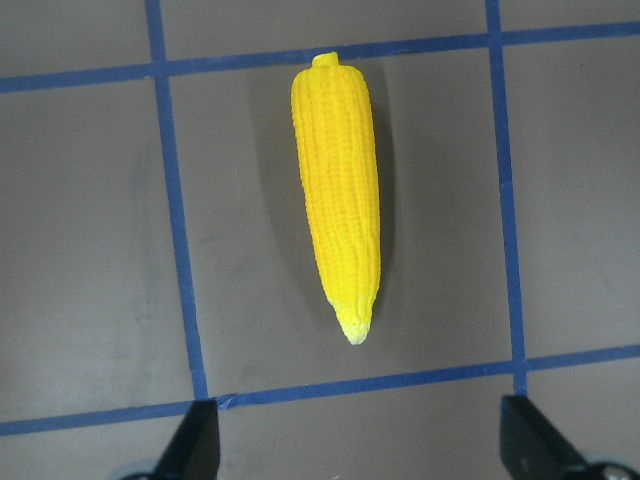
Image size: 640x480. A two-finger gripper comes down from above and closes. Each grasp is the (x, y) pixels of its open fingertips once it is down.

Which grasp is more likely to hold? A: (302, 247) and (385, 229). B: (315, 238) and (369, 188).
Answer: A

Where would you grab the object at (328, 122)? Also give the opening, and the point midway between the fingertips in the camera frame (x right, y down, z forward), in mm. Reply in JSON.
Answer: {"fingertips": [[290, 211], [390, 197]], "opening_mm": 71, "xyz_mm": [14, -26, 321]}

